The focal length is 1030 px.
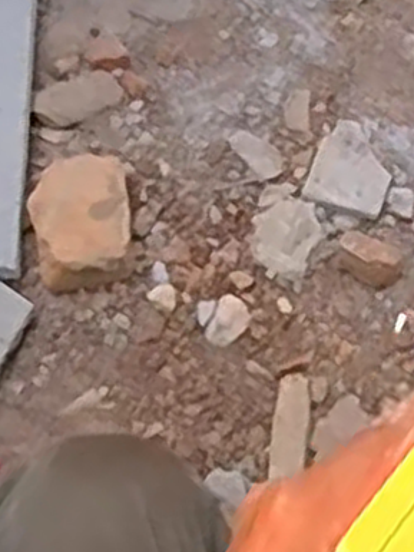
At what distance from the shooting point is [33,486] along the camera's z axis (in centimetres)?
60.0

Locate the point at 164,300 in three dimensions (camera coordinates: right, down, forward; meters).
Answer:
(-0.036, 0.019, 0.897)

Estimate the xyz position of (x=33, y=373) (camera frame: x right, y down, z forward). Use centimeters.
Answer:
(-14.0, 7.7, 87.7)

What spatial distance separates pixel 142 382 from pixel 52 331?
86mm

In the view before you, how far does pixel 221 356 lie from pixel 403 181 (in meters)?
0.234

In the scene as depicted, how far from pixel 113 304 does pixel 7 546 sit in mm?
339

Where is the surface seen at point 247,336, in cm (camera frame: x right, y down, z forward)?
(3.5, 5.0, 89.2)

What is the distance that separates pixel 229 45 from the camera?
1.004m

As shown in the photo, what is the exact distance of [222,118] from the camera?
974 mm

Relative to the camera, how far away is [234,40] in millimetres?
1005

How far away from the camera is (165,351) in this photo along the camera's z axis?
0.889 m

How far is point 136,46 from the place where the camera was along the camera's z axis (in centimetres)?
100.2

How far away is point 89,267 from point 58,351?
0.245ft

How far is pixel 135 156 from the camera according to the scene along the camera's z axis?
0.948 metres

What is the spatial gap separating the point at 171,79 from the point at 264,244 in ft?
0.654

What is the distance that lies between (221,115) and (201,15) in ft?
0.386

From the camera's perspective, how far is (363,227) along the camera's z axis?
926 mm

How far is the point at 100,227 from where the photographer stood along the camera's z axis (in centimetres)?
87.0
